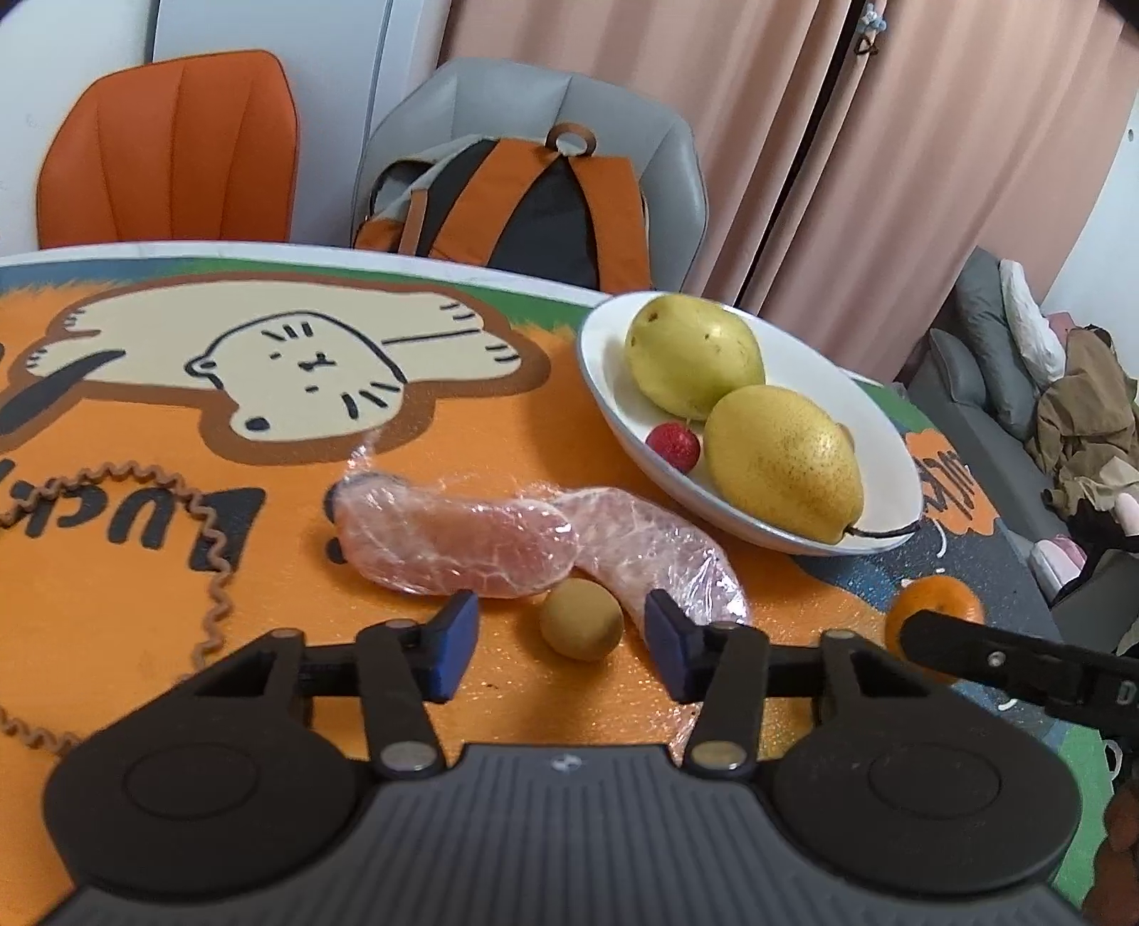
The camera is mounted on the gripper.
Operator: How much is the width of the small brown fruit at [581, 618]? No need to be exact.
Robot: 3cm
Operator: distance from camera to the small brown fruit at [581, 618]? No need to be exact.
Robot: 16cm
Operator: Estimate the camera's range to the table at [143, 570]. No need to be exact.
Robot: 14cm
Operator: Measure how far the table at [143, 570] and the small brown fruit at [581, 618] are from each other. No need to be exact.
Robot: 16cm
